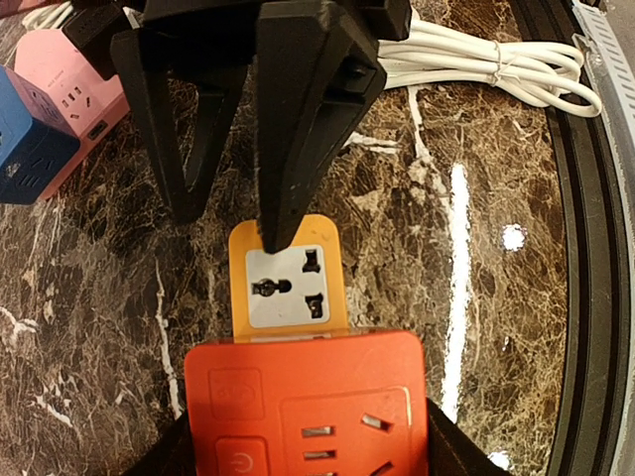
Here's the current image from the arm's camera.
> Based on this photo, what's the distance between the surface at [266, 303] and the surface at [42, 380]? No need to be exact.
19 cm.
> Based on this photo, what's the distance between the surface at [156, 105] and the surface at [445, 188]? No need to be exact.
15 cm.
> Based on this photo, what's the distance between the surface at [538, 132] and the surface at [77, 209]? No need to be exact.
32 cm.
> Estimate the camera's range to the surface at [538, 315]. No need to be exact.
16 cm.
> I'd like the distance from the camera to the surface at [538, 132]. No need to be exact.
18 cm.
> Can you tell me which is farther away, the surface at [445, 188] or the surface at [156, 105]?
The surface at [445, 188].
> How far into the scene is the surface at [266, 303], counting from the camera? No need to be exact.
14 cm.
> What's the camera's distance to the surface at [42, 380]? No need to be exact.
17 cm.
